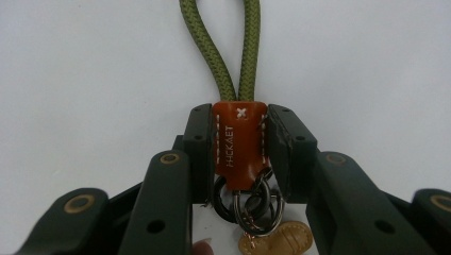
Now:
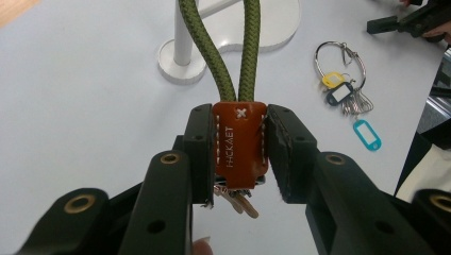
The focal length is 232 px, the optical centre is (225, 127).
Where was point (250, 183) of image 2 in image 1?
on the gripper
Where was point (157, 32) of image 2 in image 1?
out of view
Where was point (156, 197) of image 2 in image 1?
on the gripper
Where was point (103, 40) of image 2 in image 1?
out of view
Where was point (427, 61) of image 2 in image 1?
out of view
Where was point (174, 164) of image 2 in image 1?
on the gripper
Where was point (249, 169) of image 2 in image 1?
moved
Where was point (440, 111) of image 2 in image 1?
out of view
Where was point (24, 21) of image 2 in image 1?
out of view
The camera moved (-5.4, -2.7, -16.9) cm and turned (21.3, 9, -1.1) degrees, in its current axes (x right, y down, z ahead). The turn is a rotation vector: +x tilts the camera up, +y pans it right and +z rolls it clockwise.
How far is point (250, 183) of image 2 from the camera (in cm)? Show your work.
Same point in image 1: it moves with the camera, so can't triangulate
Estimated depth ≈ 10.2 cm
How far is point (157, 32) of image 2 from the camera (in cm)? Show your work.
Same point in image 1: out of view, so can't triangulate
Estimated depth ≈ 29.9 cm
